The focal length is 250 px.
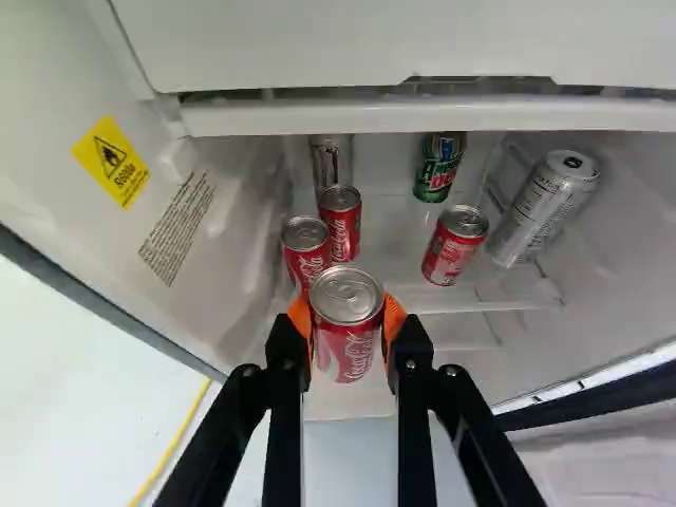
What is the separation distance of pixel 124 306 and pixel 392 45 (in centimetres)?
18.3

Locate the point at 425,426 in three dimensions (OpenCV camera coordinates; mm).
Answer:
(30, 64, 99)

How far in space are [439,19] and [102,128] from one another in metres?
0.151

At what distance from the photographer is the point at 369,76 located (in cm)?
12.1

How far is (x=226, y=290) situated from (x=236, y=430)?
0.438ft

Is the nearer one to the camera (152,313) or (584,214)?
(152,313)

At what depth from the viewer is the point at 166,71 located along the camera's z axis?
0.117 meters

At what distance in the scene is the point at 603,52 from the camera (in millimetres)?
114

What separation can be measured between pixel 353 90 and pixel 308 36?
0.133 feet

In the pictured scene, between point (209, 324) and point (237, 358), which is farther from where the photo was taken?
point (237, 358)

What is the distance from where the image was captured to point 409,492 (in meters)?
0.078

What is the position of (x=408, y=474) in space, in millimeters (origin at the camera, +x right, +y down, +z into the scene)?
(20, 70, 83)

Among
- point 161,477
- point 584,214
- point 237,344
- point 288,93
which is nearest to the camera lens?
point 288,93

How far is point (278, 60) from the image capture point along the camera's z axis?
0.114 m

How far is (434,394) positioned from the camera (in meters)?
0.118

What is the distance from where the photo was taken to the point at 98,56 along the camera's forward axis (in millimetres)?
102

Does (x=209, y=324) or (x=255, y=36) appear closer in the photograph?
(x=255, y=36)

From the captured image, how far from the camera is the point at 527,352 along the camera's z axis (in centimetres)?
39.5

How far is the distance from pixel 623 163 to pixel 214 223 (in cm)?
38.3

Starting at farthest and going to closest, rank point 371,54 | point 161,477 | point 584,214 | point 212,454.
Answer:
point 161,477 > point 584,214 > point 371,54 > point 212,454

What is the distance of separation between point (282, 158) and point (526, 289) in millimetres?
407

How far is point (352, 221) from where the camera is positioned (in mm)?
322

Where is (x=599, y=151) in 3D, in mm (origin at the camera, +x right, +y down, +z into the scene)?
(270, -119, 263)
